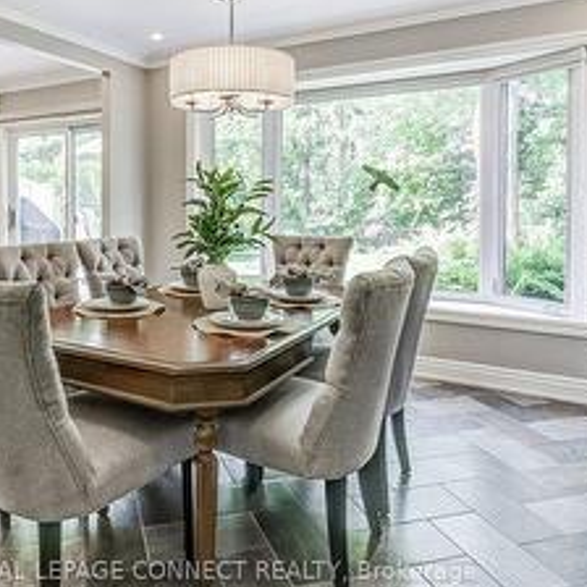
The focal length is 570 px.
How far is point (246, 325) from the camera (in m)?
2.09
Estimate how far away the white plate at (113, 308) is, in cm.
242.0
